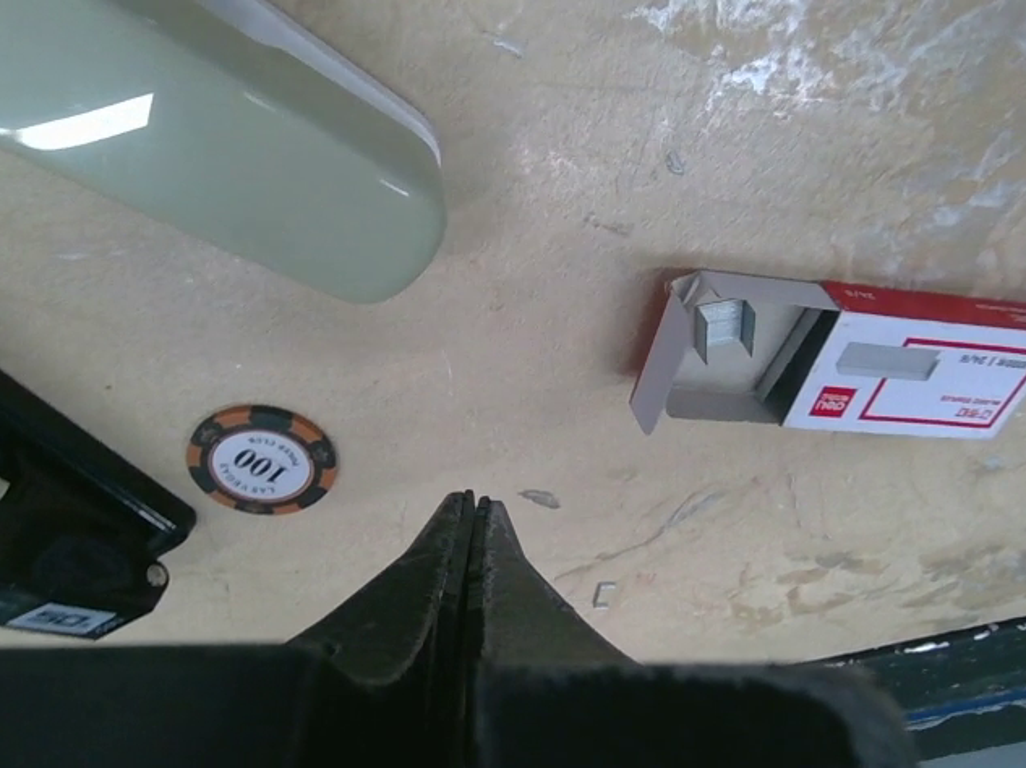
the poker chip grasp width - 0.040 meters
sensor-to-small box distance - 0.173 meters
